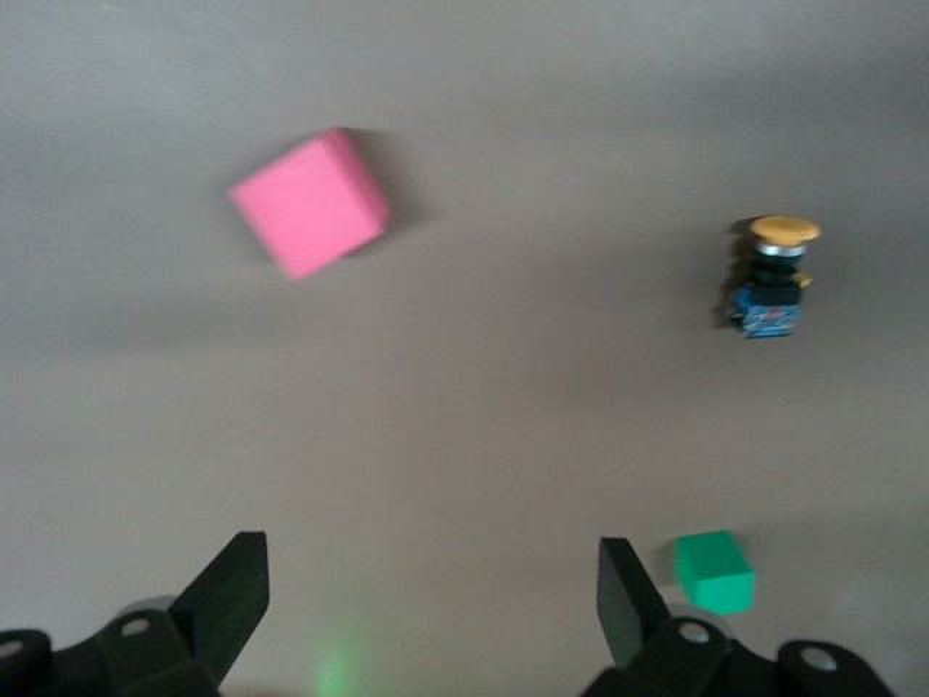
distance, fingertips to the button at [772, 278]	324mm
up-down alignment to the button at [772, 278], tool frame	up by 95mm
